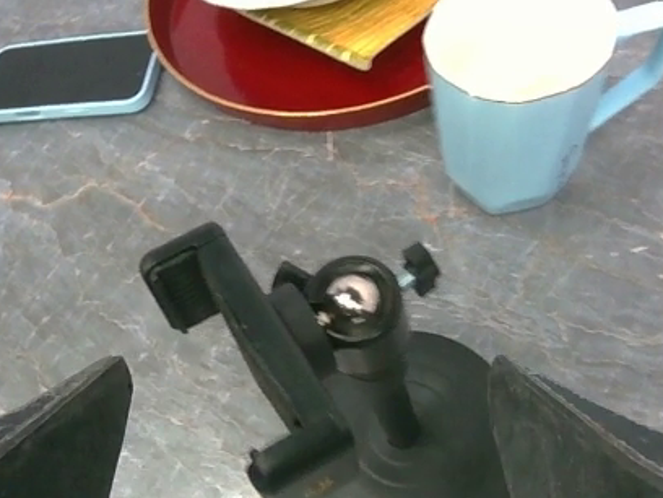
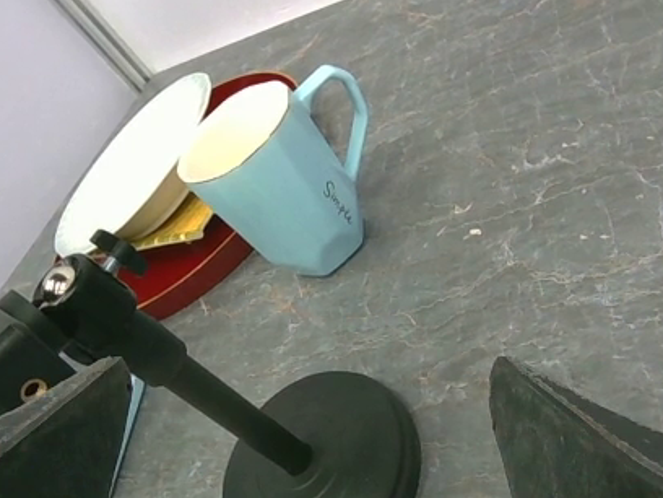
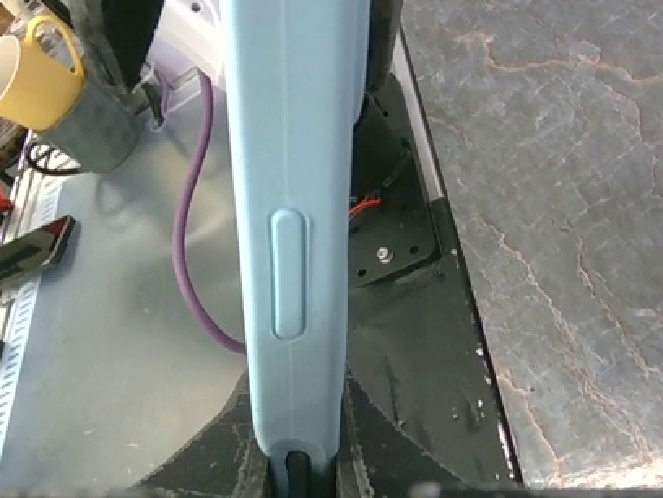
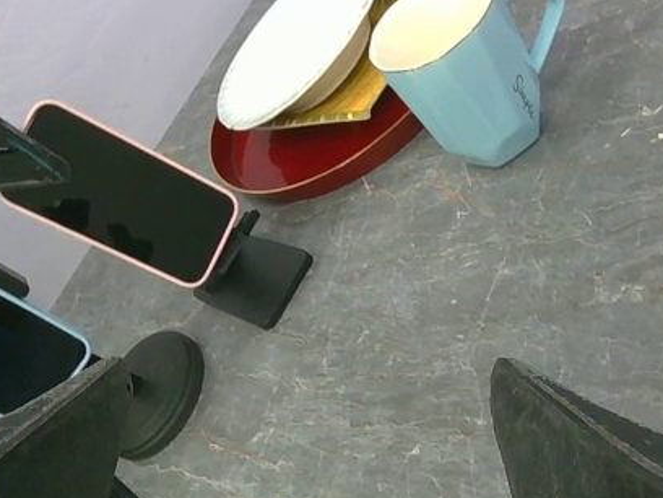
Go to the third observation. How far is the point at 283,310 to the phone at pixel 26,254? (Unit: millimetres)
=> About 745mm.
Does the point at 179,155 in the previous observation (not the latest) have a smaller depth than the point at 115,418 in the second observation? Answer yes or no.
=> No.
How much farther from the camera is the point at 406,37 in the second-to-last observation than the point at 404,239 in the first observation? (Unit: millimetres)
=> 195mm.
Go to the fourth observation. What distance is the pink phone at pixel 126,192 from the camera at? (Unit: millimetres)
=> About 431mm.
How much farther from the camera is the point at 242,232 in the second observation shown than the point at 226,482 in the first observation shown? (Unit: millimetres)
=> 66mm.
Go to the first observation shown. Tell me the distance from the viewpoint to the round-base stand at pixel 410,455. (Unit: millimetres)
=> About 295mm.
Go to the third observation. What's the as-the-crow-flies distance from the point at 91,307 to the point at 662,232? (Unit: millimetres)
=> About 505mm.
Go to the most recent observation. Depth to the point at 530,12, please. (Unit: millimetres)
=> About 515mm.
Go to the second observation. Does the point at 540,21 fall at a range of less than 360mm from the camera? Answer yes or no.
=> No.
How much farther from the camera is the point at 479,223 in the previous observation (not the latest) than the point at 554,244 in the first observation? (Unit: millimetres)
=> 66mm.
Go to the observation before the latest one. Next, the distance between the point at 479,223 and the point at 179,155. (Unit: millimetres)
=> About 377mm.
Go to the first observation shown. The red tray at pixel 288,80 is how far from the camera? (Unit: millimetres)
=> About 449mm.
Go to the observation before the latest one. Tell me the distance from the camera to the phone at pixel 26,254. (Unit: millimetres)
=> About 734mm.
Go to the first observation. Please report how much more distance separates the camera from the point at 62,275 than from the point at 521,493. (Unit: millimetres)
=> About 285mm.
